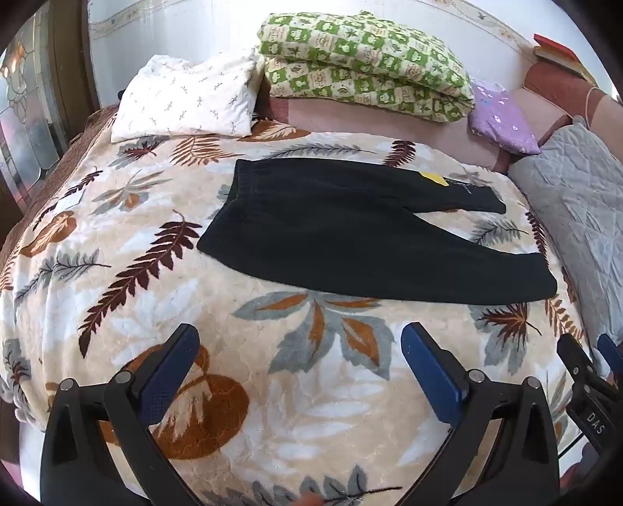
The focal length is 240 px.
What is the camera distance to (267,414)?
0.522 ft

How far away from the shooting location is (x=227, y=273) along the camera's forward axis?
24.9 centimetres

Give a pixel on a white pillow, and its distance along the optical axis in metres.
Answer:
(186,100), 0.408 metres

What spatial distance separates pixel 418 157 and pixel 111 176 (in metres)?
0.710

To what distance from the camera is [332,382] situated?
0.596 feet

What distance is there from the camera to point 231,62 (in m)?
0.457

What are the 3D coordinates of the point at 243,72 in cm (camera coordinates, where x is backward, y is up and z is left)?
(-43.7, 43.2, 13.3)

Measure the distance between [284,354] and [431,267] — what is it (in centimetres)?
19.9

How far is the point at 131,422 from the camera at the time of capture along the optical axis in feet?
0.135

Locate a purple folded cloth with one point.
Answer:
(502,116)

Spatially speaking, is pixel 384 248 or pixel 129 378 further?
pixel 384 248

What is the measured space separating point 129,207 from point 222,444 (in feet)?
1.160

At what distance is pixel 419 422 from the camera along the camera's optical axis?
0.153m

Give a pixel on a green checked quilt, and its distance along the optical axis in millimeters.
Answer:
(363, 62), 341 millimeters

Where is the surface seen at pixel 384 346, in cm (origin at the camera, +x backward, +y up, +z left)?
(-20.6, -8.7, -8.1)

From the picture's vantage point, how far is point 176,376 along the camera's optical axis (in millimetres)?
80

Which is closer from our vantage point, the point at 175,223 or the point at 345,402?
the point at 345,402

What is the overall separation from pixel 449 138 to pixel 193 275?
658 millimetres

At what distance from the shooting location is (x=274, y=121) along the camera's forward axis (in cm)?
53.2

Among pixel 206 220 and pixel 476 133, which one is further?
pixel 476 133

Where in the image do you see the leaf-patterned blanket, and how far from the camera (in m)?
[155,273], 0.236 m
